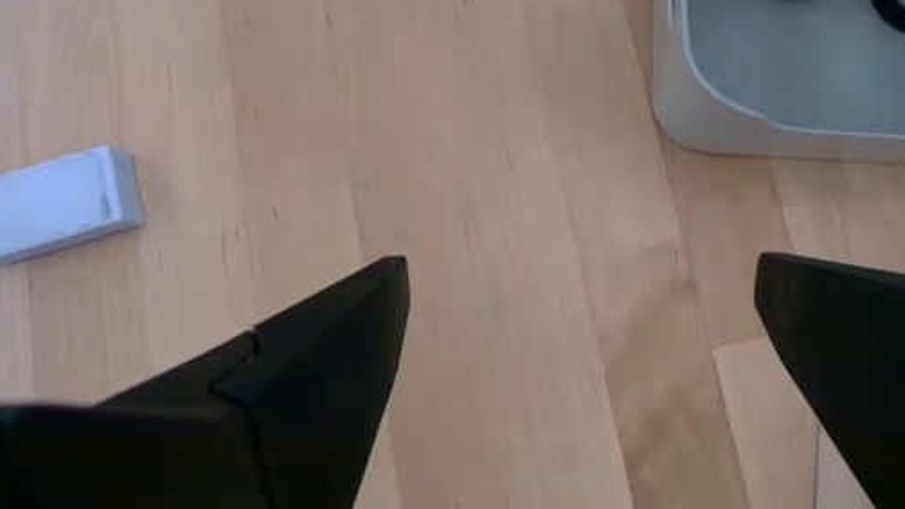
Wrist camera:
Input: Please estimate how far the white block lies ahead of the gripper tips along its pointing axis. I need it in inches.
Output: 5
Input: How much lateral travel brings the tool tip in line with the white block in inches? Positive means right.
Output: -8
